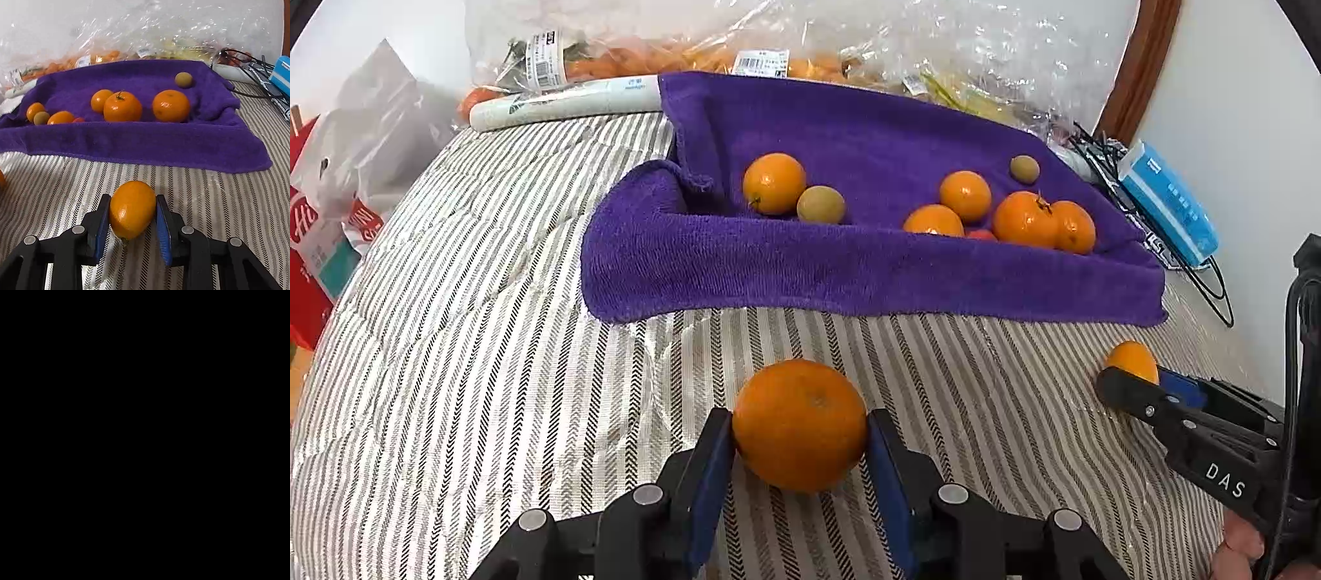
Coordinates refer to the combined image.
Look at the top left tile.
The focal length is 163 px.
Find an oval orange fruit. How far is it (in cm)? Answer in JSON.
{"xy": [132, 209], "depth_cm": 9.6}
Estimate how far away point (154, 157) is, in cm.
14.9
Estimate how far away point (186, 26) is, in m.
0.265
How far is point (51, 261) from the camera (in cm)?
6.3
